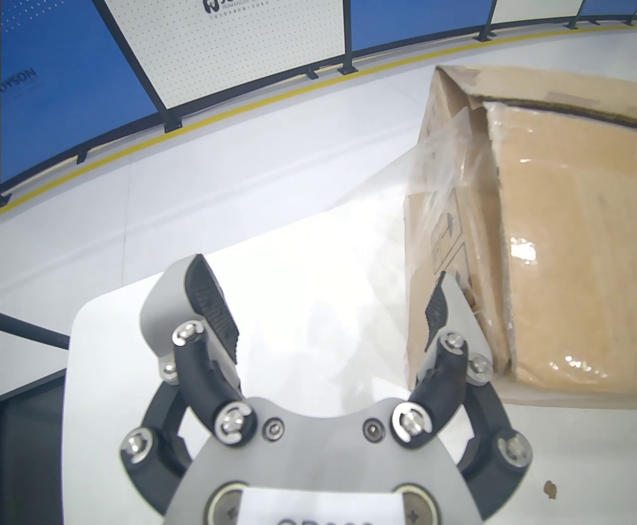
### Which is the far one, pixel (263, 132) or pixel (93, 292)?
Pixel (263, 132)

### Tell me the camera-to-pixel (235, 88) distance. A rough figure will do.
6ft

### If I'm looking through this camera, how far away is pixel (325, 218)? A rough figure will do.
1ft

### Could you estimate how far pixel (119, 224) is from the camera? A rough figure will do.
4ft

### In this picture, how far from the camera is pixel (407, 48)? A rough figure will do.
7ft

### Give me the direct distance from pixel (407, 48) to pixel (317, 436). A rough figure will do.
9ft

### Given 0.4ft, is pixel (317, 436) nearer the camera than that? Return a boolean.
True

